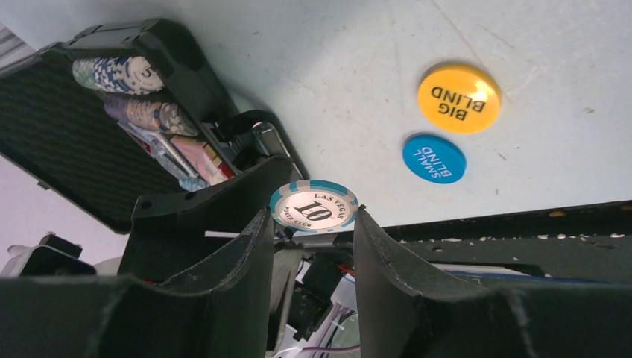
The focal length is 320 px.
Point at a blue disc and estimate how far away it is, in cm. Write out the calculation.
Position in the image: (433, 156)
Endpoints: (405, 144), (463, 173)
Span in the image = √((463 - 405)² + (173 - 144)²) = 65 px
True span ≈ 4.8 cm
Distance = focal length × true span / span in the image = 320 × 4.8 / 65 = 23.6 cm
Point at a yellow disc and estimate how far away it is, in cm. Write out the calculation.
Position in the image: (459, 92)
Endpoints: (418, 99), (500, 99)
Span in the image = 500 - 418 = 82 px
True span ≈ 4.9 cm
Distance = focal length × true span / span in the image = 320 × 4.9 / 82 = 19.1 cm
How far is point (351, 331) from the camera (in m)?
0.935
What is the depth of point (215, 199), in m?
0.209
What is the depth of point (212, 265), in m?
0.082
